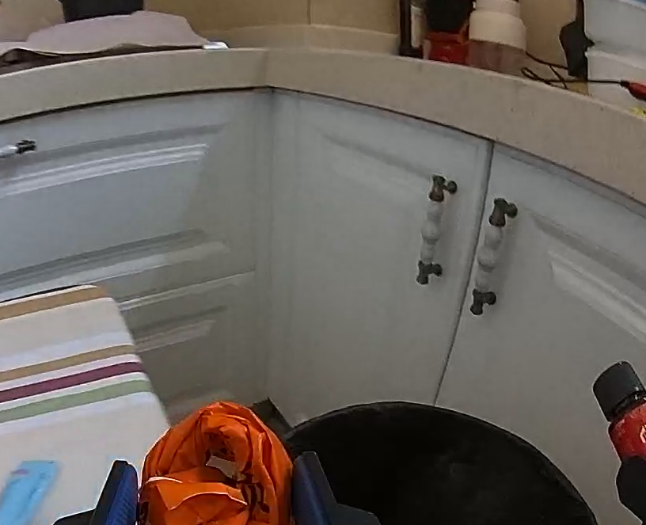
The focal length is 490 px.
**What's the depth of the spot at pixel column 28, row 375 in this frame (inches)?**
approximately 10.0 in

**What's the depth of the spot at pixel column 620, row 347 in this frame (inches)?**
approximately 14.1 in

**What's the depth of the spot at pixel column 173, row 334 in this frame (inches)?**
approximately 31.7 in

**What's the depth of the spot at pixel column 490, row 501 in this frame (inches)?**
approximately 13.6 in

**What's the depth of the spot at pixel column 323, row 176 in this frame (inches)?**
approximately 26.8 in

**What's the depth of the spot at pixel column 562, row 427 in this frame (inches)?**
approximately 16.4 in

